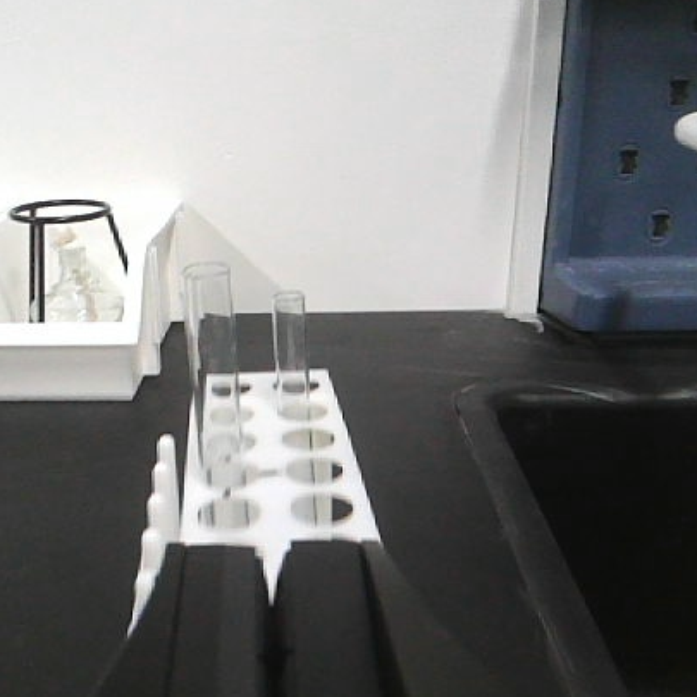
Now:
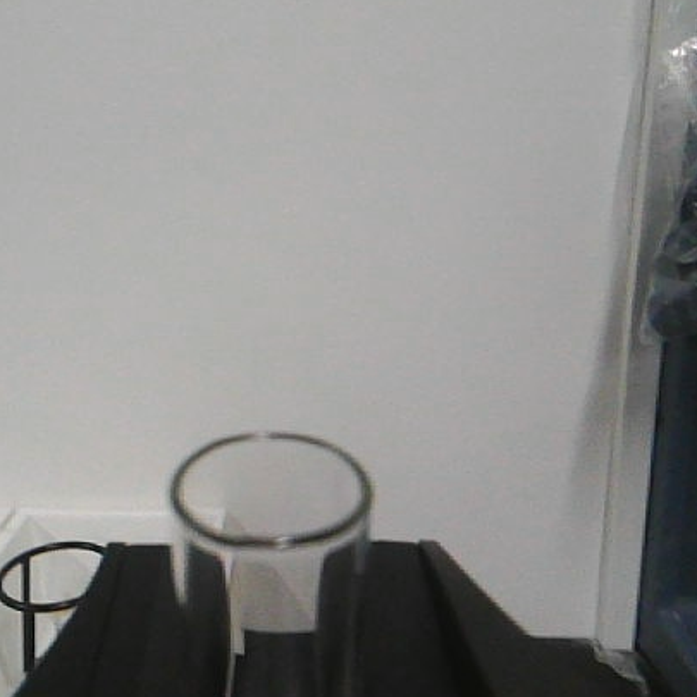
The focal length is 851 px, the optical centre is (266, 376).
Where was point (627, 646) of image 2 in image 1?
[532, 310]
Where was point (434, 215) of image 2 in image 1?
out of view
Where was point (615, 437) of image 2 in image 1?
[524, 124]
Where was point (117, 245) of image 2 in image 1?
out of view
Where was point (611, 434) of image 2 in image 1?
[522, 122]
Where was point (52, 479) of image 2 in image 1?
[49, 173]
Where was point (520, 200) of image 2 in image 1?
out of view
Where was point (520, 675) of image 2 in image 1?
on the gripper
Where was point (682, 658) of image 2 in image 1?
[570, 290]
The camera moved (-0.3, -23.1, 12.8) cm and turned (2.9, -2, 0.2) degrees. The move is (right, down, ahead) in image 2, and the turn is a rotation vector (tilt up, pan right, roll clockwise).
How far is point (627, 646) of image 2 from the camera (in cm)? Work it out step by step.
Match in image 1: (532, 310)
Lens distortion: small
Without the rotation = (532, 310) rotated by (-2.9, 2, -0.2) degrees = (564, 352)
Disparity in y = 352 - 646 = -294 px
Pixels from centre = 352 - 376 = -24 px
Depth = (focal length * move down - pixels from centre * move ahead) / disparity = (851 * (-23.1) - (-24) * 12.8) / (-294) = (-19658.1 - (-307.2)) / (-294) = -19350.9 / (-294) = 65.8 cm
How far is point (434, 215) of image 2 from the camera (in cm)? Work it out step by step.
Match in image 1: out of view, so can't triangulate
Depth by eye ≈ 59.9 cm
